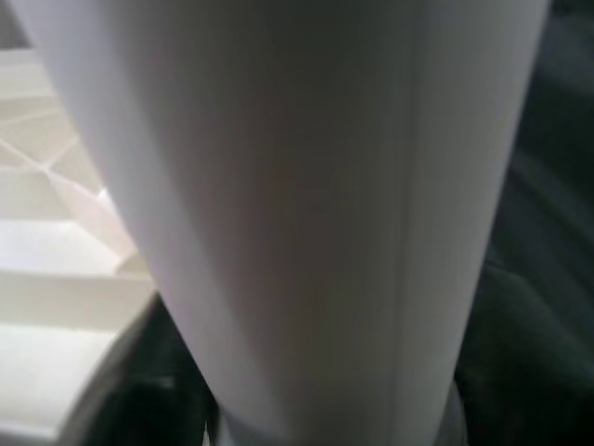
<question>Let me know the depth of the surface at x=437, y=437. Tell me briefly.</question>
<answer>The camera is separated from the surface at x=437, y=437 by 6.3 cm.</answer>
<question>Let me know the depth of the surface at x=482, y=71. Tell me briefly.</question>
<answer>The camera is separated from the surface at x=482, y=71 by 4.6 cm.</answer>
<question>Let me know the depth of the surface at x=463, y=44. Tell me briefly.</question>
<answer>The camera is separated from the surface at x=463, y=44 by 4.4 cm.</answer>
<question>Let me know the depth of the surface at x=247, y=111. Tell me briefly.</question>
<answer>The camera is separated from the surface at x=247, y=111 by 4.6 cm.</answer>
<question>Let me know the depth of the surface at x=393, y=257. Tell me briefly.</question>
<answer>The camera is separated from the surface at x=393, y=257 by 5.3 cm.</answer>
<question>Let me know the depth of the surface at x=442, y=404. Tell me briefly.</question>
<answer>The camera is separated from the surface at x=442, y=404 by 6.2 cm.</answer>
